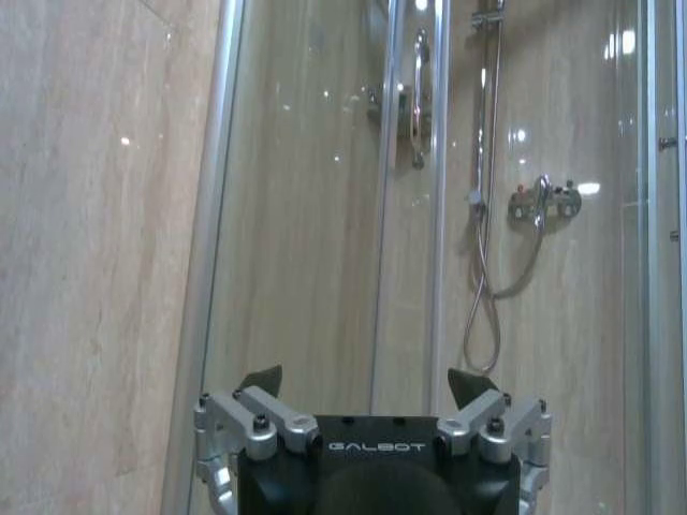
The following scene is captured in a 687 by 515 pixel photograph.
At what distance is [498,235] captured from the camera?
1151 mm

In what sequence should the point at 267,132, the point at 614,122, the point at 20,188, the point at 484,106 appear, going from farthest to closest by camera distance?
the point at 484,106 > the point at 614,122 > the point at 267,132 > the point at 20,188

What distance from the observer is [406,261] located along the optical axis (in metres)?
0.502

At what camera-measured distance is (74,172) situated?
0.517 meters

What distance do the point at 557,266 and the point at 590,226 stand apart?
125 mm

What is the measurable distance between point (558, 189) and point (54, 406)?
4.014 feet

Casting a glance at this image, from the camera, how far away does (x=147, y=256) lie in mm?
603

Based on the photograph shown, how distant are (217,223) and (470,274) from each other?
82.7 cm

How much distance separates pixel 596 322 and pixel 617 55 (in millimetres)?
600

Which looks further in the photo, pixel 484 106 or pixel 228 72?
pixel 484 106

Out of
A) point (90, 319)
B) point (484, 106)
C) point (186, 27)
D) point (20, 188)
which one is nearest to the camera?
point (20, 188)

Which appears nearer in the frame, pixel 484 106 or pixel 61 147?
pixel 61 147

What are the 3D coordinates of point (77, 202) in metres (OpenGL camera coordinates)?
(-0.387, 0.064, -0.520)

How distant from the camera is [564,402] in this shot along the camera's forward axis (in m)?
1.005

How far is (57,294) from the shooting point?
19.65 inches

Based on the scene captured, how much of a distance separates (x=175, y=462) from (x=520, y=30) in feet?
4.432

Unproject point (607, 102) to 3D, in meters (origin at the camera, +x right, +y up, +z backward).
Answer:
(0.792, 0.357, -1.056)

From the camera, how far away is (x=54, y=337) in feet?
1.626

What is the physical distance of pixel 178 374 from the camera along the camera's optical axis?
645mm

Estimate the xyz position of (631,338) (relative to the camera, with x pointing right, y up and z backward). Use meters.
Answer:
(0.782, -0.158, -0.954)

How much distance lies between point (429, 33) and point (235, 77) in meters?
0.392

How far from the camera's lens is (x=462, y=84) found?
125.7 centimetres
